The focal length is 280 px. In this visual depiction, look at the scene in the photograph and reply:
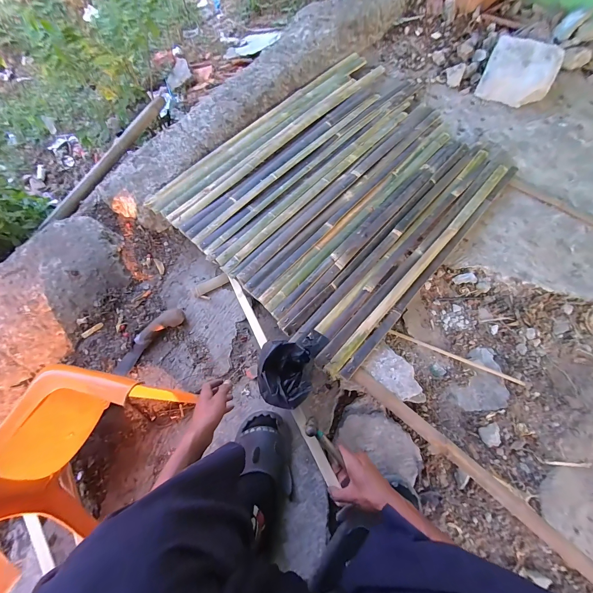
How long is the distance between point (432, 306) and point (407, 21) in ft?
4.318

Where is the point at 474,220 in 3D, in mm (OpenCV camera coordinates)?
(556, -238, 857)

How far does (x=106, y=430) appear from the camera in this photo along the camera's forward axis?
757mm

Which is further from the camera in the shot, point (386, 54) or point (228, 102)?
point (386, 54)

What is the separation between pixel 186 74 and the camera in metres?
1.737

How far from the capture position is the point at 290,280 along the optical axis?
77.7cm

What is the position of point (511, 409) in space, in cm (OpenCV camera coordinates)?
(54.6, 28.7, 70.0)

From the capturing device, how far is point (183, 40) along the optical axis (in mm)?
1968

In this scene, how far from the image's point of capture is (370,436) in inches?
26.60

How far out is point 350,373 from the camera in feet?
2.202

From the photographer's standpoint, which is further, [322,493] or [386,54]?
[386,54]

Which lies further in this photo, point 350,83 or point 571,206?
point 350,83

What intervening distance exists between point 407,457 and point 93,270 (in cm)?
102.2

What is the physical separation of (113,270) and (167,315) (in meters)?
0.243

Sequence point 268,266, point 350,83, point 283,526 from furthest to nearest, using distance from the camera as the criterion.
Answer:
1. point 350,83
2. point 268,266
3. point 283,526

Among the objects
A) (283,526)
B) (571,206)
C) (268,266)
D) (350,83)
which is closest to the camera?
(283,526)

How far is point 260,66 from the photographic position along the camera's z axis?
1.067 meters

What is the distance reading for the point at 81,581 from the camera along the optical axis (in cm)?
17.7

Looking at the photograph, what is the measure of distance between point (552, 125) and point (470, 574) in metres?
1.390

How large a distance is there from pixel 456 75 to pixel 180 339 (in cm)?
143.3

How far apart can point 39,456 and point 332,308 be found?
0.713 meters

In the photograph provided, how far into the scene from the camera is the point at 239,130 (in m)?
1.019

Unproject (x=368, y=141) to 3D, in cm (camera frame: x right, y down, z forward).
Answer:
(25.6, -55.1, 97.8)
